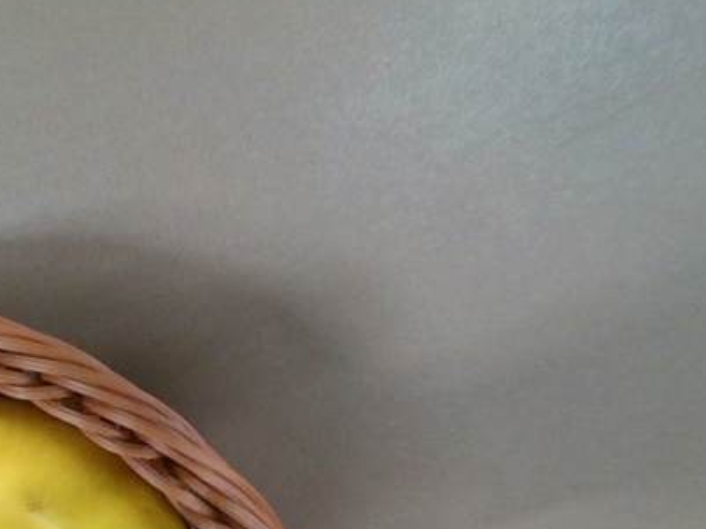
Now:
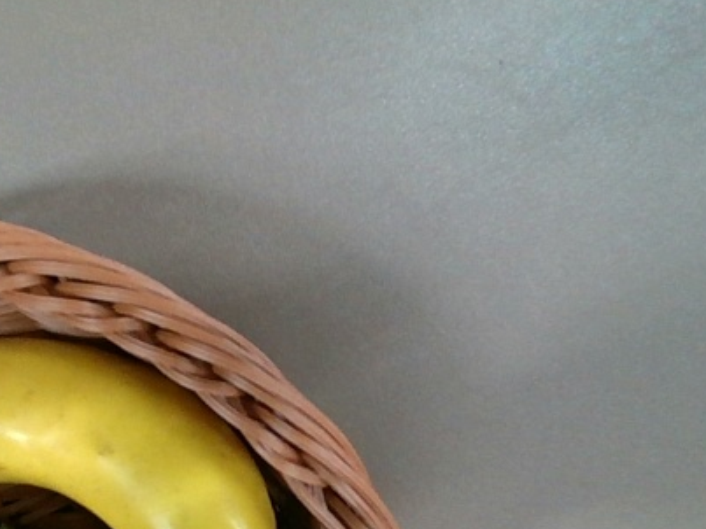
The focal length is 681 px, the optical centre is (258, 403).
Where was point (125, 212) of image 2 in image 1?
[67, 268]
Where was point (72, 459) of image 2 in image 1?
[6, 515]
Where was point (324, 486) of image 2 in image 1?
out of view
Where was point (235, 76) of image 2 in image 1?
[170, 142]
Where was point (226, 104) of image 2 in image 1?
[162, 168]
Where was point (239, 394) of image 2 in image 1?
[159, 457]
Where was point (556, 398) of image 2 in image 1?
[478, 445]
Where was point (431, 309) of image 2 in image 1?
[359, 361]
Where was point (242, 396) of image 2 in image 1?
[163, 459]
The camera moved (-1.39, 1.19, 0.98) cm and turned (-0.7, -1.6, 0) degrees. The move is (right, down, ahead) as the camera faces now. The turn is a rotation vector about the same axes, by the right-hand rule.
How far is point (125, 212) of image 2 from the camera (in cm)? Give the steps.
Same point in image 1: (67, 268)
Lens distortion: small
With the camera's turn undone = (67, 268) rotated by (0.7, 1.6, 0) degrees = (87, 260)
Shift in y = 260 - 212 = 48 px
Pixels from centre = 260 - 403 = -143 px
Depth = (focal length × move down - pixels from centre × move ahead) / shift = (681 × 1.19 - (-143) × 0.98) / 48 = (810.39 - (-140.14)) / 48 = 950.53 / 48 = 19.8 cm
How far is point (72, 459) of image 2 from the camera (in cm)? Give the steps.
Same point in image 1: (6, 515)
Lens distortion: small
With the camera's turn undone = (6, 515) rotated by (0.7, 1.6, 0) degrees = (28, 505)
Shift in y = 505 - 459 = 46 px
Pixels from centre = 505 - 403 = 102 px
Depth = (focal length × move down - pixels from centre × move ahead) / shift = (681 × 1.19 - 102 × 0.98) / 46 = (810.39 - 99.96) / 46 = 710.43 / 46 = 15.4 cm
